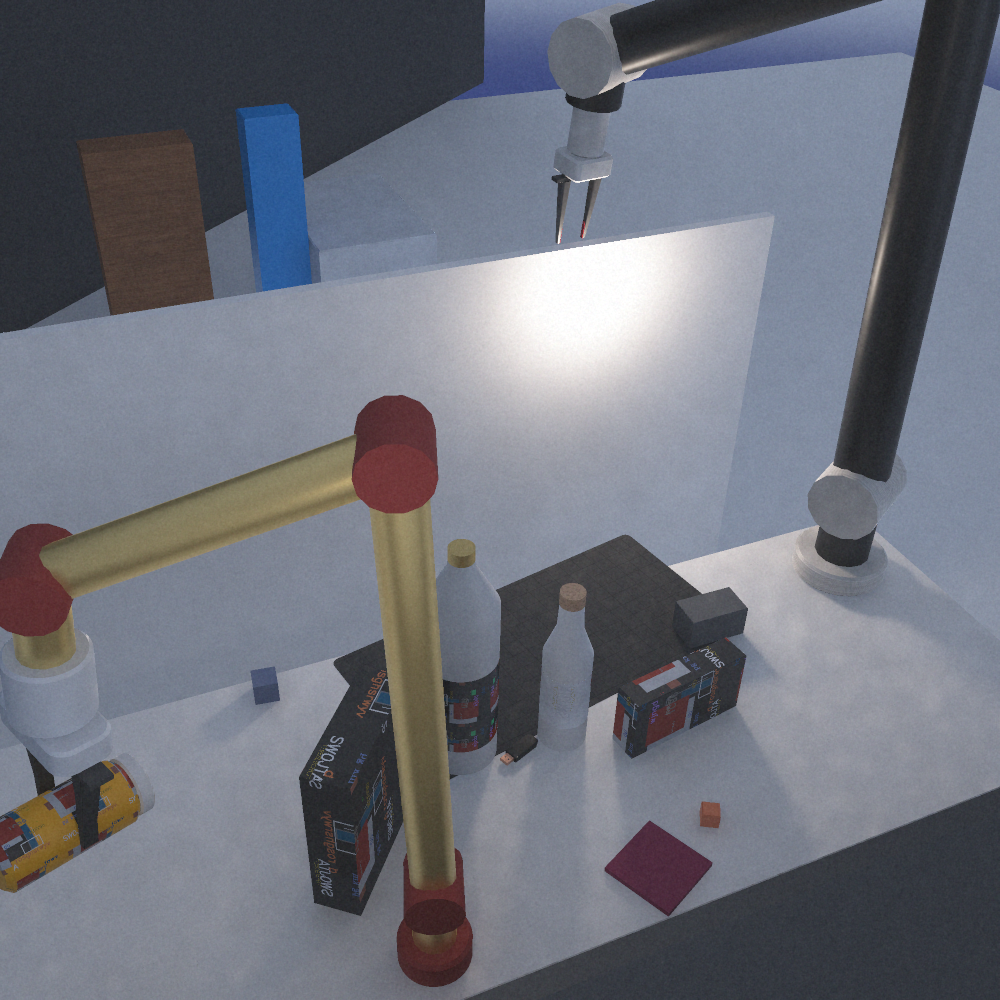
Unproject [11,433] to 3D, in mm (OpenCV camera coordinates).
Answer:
(-653, -89, 1514)

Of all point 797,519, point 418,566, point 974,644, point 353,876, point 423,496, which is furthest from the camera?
point 797,519

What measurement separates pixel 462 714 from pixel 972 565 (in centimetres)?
193.9

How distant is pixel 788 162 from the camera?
5109mm

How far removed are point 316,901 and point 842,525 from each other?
2.818ft

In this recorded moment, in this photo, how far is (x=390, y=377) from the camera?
1708 millimetres

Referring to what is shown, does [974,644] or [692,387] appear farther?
[692,387]

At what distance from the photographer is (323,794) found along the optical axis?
42.85 inches

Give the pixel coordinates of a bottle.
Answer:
(566, 675)

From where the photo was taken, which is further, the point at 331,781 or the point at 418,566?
the point at 331,781

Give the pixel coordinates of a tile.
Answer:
[658,867]

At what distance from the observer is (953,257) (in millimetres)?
4304

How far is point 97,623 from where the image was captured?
1741mm

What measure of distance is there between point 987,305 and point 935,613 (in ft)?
9.014

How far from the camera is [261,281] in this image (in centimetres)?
329.0

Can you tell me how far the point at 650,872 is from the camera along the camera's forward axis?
123.7 cm

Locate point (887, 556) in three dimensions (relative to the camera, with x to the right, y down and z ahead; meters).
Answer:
(0.583, 0.085, 1.705)

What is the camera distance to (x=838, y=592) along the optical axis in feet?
5.319

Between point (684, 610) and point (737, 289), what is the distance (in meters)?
0.636
